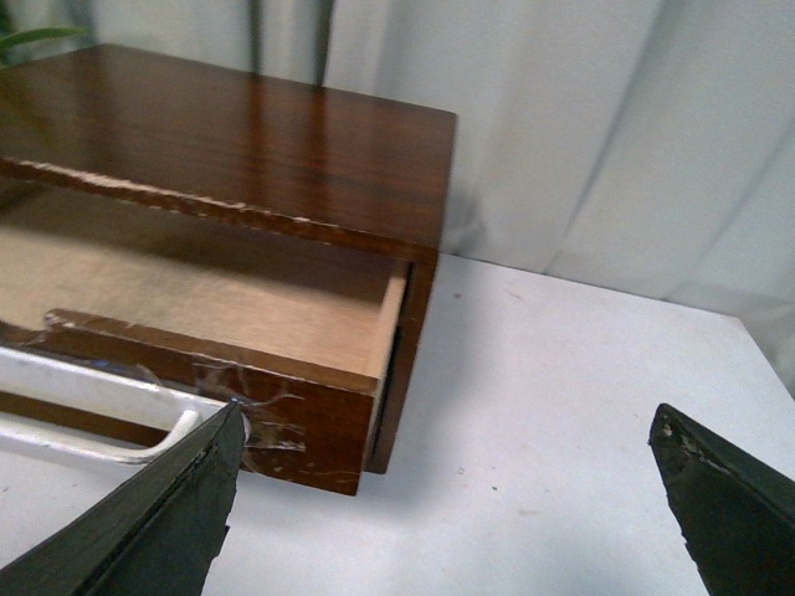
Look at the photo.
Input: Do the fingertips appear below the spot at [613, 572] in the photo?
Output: No.
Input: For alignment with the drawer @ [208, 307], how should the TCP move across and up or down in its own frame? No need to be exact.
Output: Move 134 mm to the left and 95 mm down.
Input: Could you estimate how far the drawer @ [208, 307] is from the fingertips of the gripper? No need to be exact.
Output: It measures 262 mm.
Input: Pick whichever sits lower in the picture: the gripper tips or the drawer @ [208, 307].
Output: The gripper tips are lower in the picture.
